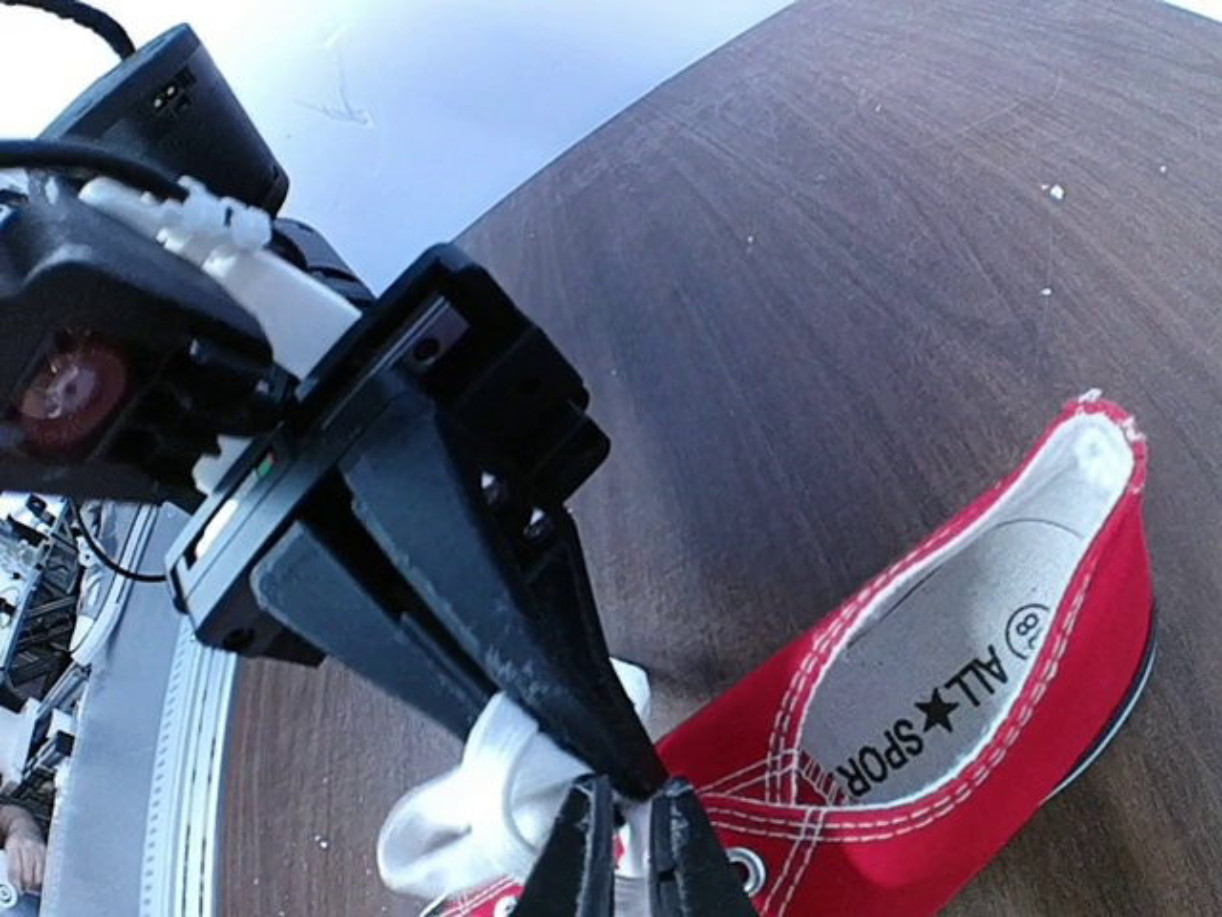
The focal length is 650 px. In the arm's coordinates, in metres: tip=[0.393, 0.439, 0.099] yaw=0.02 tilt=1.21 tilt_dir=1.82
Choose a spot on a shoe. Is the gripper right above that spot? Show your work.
Shoe: pixel (871, 765)
Going straight down, the gripper lands at: (637, 803)
Gap right in the image ≈ 0.026 m
Gap up in the image ≈ 0.012 m
Image right, in the arm's axes = (cos(yaw), sin(yaw)) = (cos(0.02), sin(0.02)) = (1.000, 0.020)
Image up, in the arm's axes = (-sin(yaw), cos(yaw)) = (-0.020, 1.000)
Move = gap right * image right + gap up * image up = 0.026 * (1.000, 0.020) + 0.012 * (-0.020, 1.000) = (0.026, 0.013) m
Goal = tip + move = (0.393, 0.439) + (0.026, 0.013) = (0.419, 0.452) m
Length of the move = sqrt(0.026^2 + 0.013^2) = 0.029 m
Lined up (within 0.02 m)? 0.029 >= 0.02, so no
